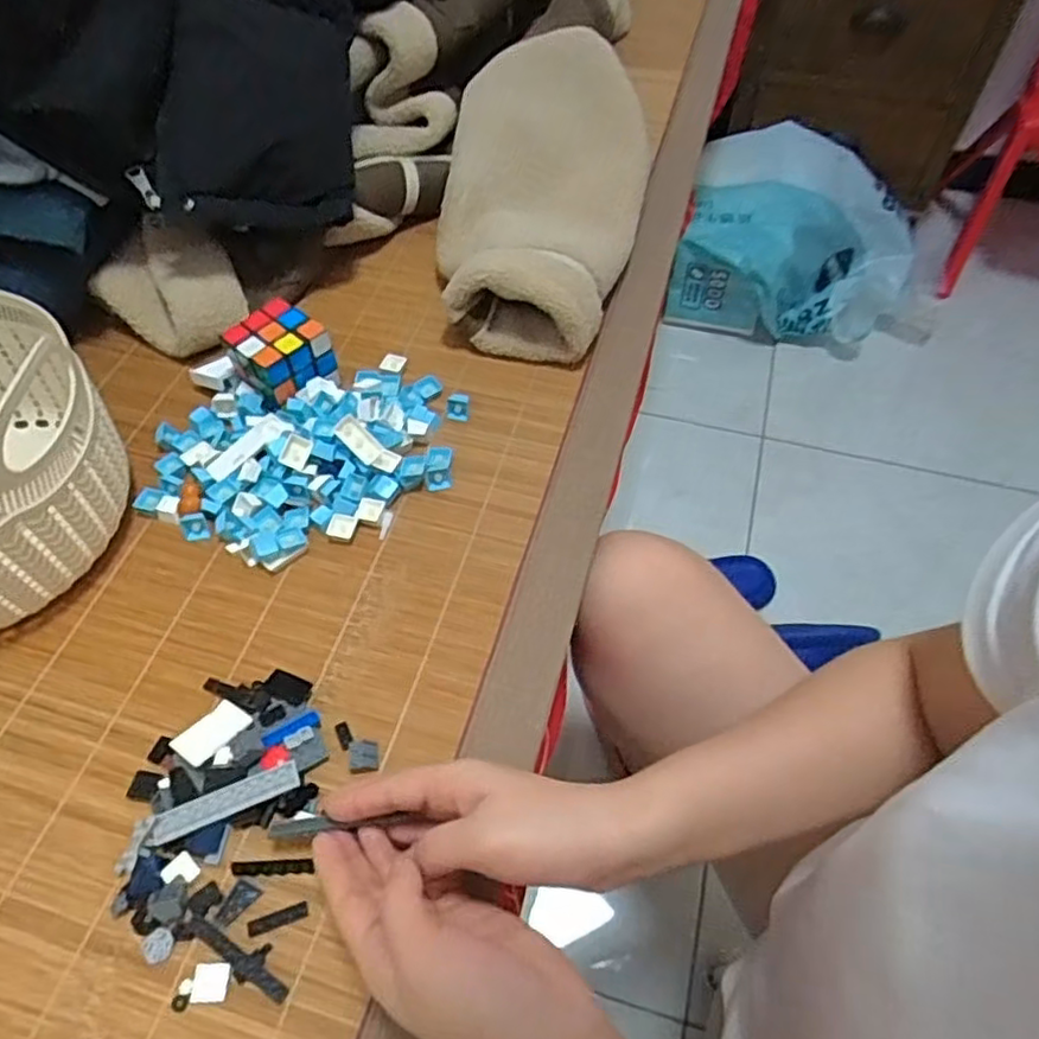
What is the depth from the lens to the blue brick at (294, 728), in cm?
44.1
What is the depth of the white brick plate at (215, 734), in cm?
43.8
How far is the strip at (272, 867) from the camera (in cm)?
40.7
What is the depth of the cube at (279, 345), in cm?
59.0
